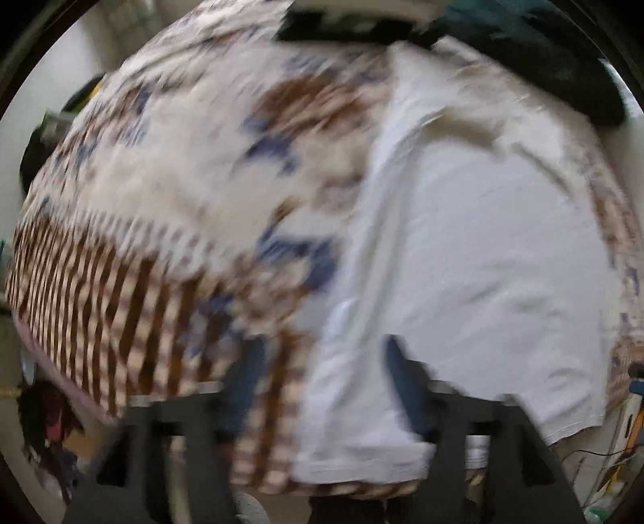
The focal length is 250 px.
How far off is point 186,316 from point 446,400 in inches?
7.36

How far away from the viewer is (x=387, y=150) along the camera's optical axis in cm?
20.8

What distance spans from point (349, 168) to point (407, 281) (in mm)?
109

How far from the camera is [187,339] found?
171 mm

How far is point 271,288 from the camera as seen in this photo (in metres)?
0.18

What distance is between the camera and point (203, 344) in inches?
6.75

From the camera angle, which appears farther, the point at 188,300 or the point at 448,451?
the point at 188,300

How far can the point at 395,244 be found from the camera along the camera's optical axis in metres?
0.20

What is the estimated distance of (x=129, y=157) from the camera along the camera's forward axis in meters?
0.21

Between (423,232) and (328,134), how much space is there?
0.13 metres

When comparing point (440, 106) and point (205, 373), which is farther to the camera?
point (440, 106)

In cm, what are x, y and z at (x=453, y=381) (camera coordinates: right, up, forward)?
(11.0, -9.1, 17.9)

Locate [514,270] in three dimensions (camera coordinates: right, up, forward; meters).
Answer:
(0.191, 0.005, 0.195)

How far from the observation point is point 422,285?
19.0cm

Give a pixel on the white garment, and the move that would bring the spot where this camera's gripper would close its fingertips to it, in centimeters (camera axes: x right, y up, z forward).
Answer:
(475, 250), offset (13.7, 5.7, 6.5)

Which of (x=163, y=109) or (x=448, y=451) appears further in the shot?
(x=163, y=109)

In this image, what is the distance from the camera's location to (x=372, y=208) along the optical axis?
0.20 meters

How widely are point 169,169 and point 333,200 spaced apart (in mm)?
179
